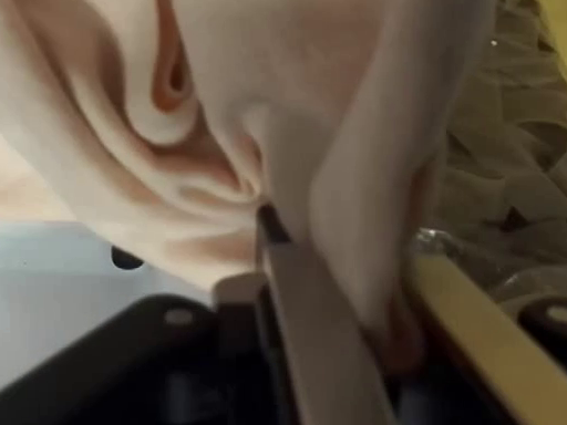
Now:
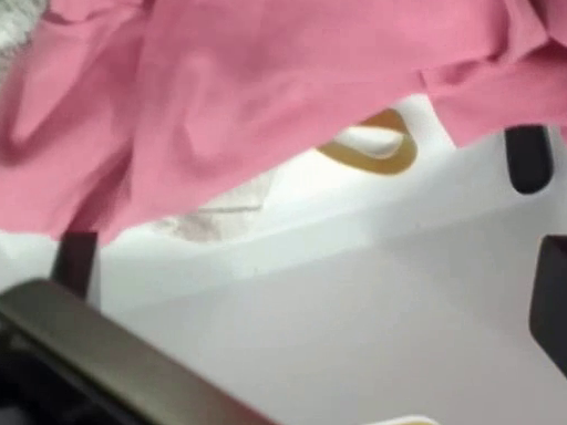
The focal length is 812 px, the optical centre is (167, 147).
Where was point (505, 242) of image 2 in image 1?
[89, 300]
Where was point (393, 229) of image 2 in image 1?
out of view
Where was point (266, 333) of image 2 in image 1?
out of view
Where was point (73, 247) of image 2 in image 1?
on the gripper
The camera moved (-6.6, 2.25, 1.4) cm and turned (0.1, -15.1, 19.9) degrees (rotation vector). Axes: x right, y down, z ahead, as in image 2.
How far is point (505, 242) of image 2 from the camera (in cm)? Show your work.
Match in image 1: (89, 300)
Lens distortion: small
Corrected for the turn = (89, 300) rotated by (-0.1, 15.1, -19.9) degrees = (359, 285)
Shift in x = 359 − 505 = -146 px
Pixels from centre = 359 − 167 = 192 px
Depth = (focal length × move right − pixels from centre × move ahead) / shift = (812 × (-6.6) − 192 × 1.4) / (-146) = (-5359.2 − 268.8) / (-146) = -5628 / (-146) = 38.5 cm
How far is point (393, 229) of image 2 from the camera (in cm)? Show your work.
Match in image 1: out of view, so can't triangulate
Depth ≈ 40.6 cm
